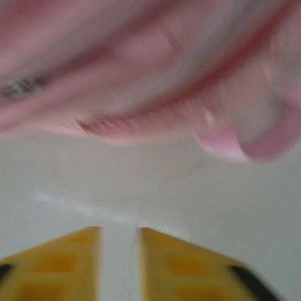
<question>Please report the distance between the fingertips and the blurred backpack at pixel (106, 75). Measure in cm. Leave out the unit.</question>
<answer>10.2</answer>
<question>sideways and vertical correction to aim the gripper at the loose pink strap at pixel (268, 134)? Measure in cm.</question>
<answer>right 8.9 / up 1.5</answer>
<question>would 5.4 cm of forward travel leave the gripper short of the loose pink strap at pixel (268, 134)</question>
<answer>yes</answer>
